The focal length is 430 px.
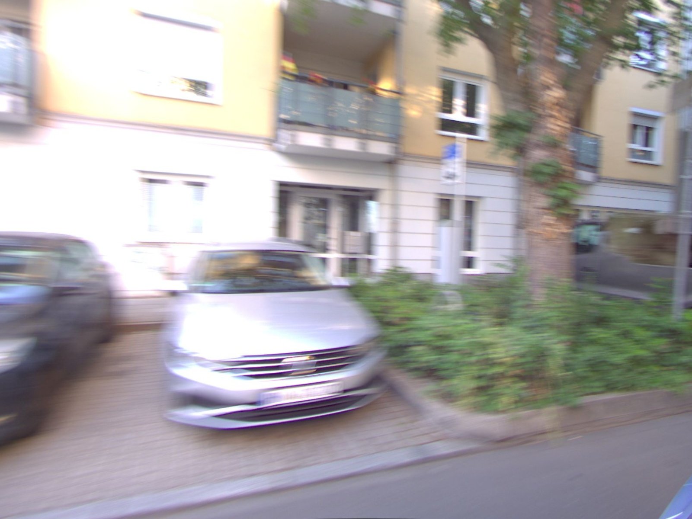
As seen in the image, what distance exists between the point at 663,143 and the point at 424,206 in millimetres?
9061

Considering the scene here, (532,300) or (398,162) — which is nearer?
(532,300)

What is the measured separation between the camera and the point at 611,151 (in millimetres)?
12579

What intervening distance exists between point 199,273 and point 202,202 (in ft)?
13.7

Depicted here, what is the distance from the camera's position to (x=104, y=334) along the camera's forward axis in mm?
5738

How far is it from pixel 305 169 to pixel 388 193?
207 centimetres

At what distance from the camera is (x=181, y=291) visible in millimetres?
4337

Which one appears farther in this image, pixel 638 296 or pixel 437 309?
pixel 638 296

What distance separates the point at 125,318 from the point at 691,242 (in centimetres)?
770

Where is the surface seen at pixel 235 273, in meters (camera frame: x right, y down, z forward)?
(-1.40, 0.17, 5.54)

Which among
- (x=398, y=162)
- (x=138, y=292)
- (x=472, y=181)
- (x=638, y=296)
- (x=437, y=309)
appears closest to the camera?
(x=437, y=309)

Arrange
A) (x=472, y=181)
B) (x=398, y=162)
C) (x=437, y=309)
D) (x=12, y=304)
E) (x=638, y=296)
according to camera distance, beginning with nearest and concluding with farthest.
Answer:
(x=12, y=304), (x=437, y=309), (x=638, y=296), (x=398, y=162), (x=472, y=181)

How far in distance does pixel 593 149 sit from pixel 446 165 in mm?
6362

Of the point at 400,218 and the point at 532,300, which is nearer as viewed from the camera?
the point at 532,300

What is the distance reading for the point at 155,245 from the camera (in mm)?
8325

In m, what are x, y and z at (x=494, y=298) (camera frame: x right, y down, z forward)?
(1.99, 0.50, 5.69)

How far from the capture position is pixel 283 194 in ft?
40.6

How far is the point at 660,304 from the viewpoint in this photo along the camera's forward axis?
226 inches

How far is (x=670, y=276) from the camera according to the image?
240 inches

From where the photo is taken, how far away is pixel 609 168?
12541 mm

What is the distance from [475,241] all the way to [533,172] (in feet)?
23.6

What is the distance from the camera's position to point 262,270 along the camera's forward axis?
5840 millimetres

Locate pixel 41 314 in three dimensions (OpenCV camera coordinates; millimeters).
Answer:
(-2373, 413, 3487)
